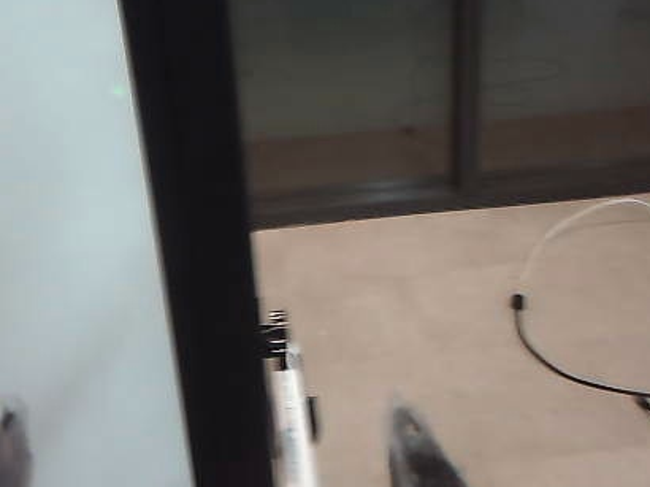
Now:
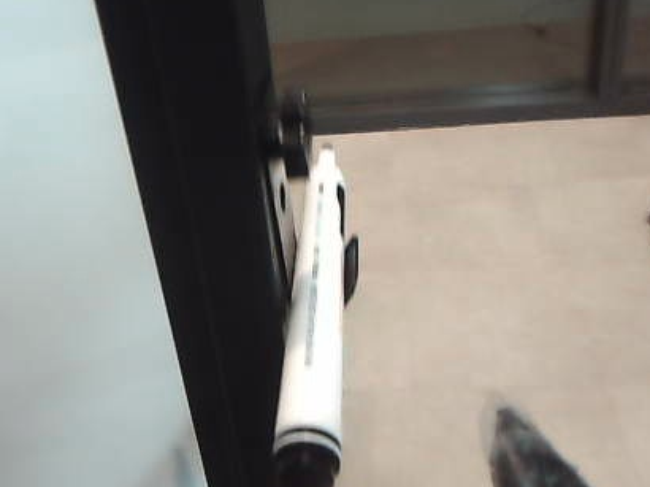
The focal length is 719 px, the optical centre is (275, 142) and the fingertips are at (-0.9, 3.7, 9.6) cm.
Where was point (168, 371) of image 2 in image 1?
out of view
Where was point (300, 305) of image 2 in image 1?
[285, 453]
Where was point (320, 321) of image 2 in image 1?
[302, 464]
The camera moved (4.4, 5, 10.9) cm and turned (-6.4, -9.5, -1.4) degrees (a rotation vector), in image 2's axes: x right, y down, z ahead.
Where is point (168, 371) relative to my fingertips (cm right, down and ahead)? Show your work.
Match in image 1: out of view, so can't triangulate
Depth by eye ≈ 23.2 cm
Right of the camera = (x - centre x) * depth / focal length = (168 - 275) * 23.2 / 719 = -3.5 cm
Down from the camera = (y - centre y) * depth / focal length = (371 - 142) * 23.2 / 719 = 7.4 cm
From the fingertips = (right, down, depth) - fingertips = (-3.5, 7.4, 23.2) - (-0.9, 3.7, 9.6) = (-2.6, 3.7, 13.6) cm
If I closed now, would that point be between the fingertips? no
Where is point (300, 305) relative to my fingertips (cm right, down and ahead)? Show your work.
Match in image 1: (285, 453)
Lens distortion: small
With the camera's turn undone = (285, 453) rotated by (6.4, 9.5, 1.4) degrees = (396, 367)
Shift in x = 396 - 300 = 96 px
Pixels from centre = 396 - 275 = 121 px
Depth = (focal length * move right - pixels from centre * move ahead) / shift = (719 * 4.4 - 121 * 10.9) / 96 = (3163.6 - 1318.9) / 96 = 1844.7 / 96 = 19.2 cm
Right of the camera = (x - centre x) * depth / focal length = (300 - 275) * 19.2 / 719 = 0.7 cm
Down from the camera = (y - centre y) * depth / focal length = (305 - 142) * 19.2 / 719 = 4.4 cm
From the fingertips = (right, down, depth) - fingertips = (0.7, 4.4, 19.2) - (-0.9, 3.7, 9.6) = (1.6, 0.7, 9.6) cm
If I closed now, would that point be between the fingertips? no
